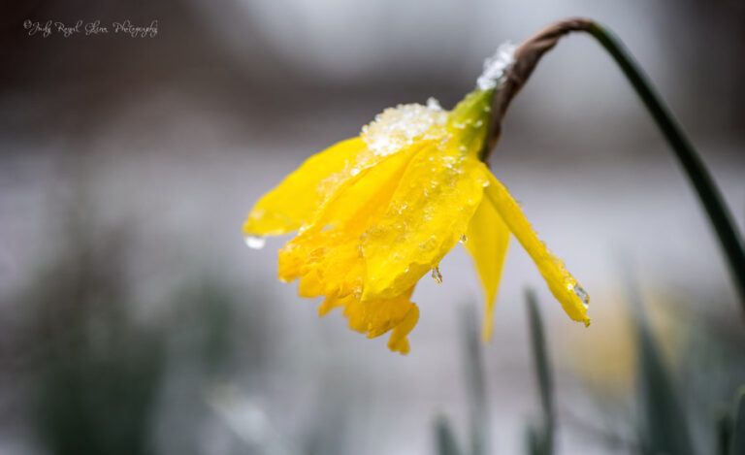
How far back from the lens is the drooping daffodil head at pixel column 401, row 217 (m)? About 0.201m from the camera.
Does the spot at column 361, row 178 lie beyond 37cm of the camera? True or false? false
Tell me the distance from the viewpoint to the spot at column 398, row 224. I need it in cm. Close to 20.0cm.
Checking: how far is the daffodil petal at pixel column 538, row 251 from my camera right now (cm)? It's roughly 20.0cm from the lens.
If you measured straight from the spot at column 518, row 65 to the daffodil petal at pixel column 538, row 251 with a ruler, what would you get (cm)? Roughly 4.0cm in a straight line.
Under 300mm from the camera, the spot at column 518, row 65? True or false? true
